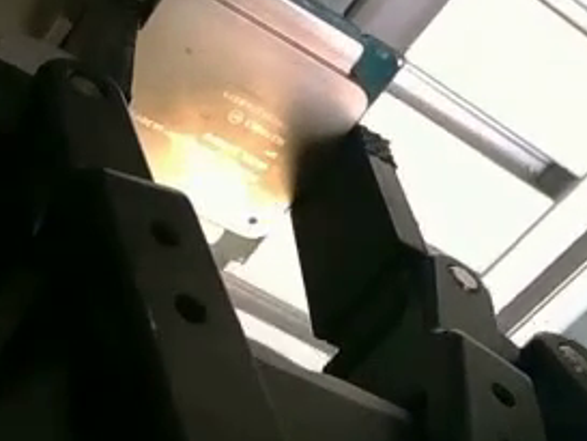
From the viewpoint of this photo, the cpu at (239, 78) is 0.14 m away.
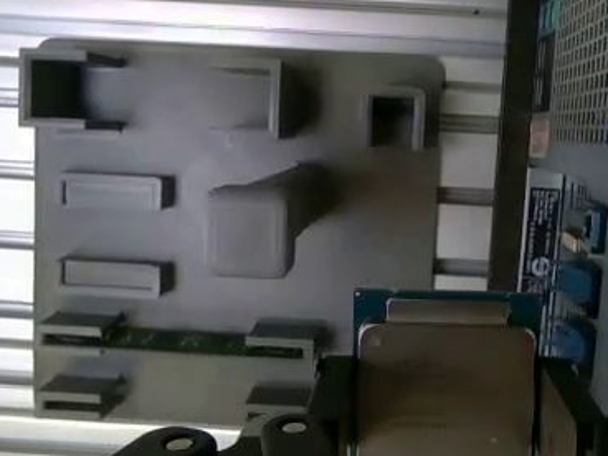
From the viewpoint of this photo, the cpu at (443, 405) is 0.16 m away.
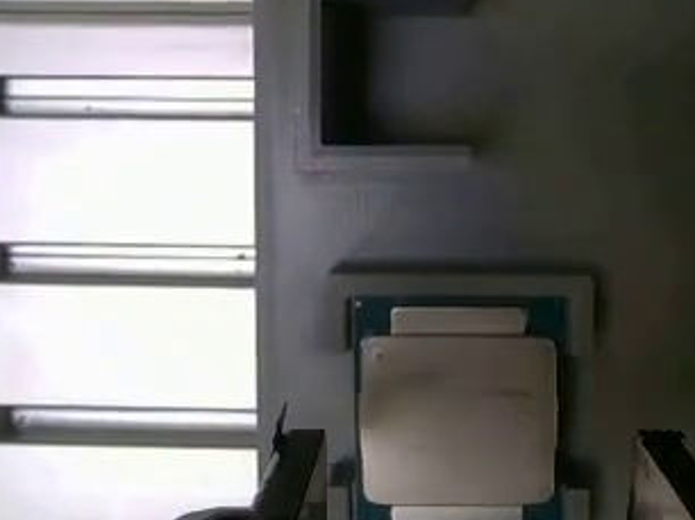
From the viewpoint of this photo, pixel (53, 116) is 0.21 m away.
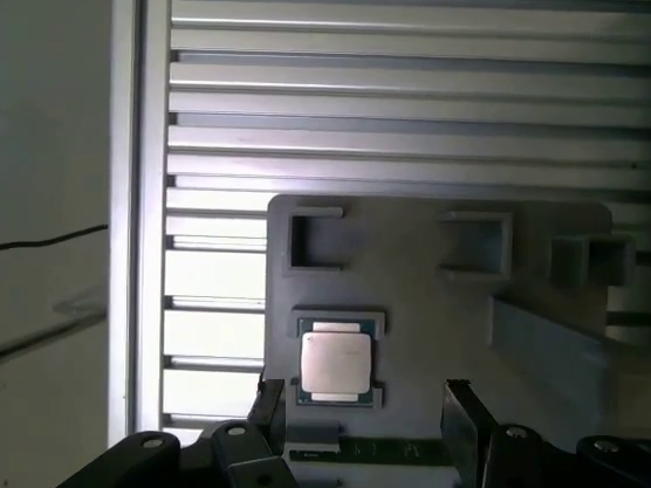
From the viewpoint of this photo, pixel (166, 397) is 0.30 m away.
